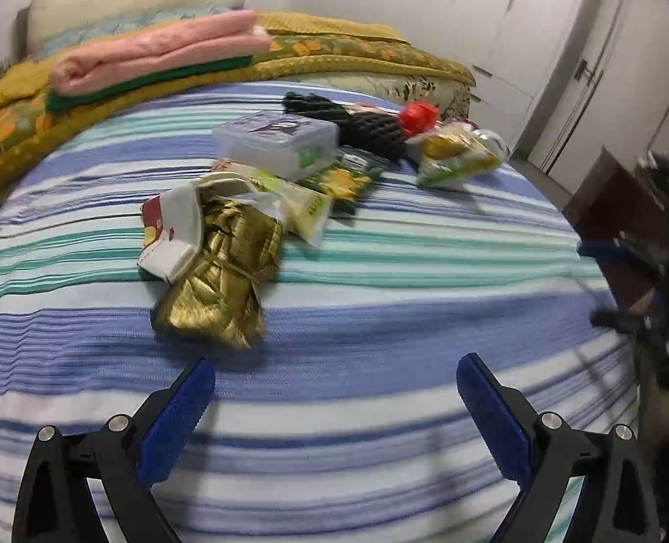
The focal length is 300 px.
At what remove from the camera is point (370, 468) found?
4.25 inches

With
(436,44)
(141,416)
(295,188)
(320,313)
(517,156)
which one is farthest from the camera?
(517,156)

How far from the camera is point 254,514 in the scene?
8.6cm

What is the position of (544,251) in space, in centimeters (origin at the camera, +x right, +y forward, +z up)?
(21.3, 25.2, 2.2)

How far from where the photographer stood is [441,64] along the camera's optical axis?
0.870 meters

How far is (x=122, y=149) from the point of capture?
8.73 inches

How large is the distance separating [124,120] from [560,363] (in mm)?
491

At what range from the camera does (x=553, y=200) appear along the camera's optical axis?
156.9 cm

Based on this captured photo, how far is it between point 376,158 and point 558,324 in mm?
210

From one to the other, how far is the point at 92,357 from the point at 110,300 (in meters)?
0.034

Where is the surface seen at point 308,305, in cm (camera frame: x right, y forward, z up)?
(-1.4, 15.6, -1.8)

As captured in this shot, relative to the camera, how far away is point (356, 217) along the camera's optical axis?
214 mm

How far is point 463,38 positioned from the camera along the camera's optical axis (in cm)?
144.4

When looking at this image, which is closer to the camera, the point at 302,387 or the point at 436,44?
the point at 302,387

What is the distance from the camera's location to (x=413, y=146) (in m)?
0.276

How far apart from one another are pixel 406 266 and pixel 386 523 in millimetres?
149

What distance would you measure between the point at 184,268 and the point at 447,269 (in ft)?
0.538

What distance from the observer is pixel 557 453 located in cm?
4.8

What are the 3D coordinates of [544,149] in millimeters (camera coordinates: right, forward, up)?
(1626, 1784, 962)

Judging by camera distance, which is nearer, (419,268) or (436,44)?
(419,268)

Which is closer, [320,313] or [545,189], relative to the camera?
[320,313]

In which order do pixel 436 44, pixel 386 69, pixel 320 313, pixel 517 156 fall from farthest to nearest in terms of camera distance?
1. pixel 517 156
2. pixel 436 44
3. pixel 386 69
4. pixel 320 313

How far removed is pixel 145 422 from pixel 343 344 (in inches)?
3.95
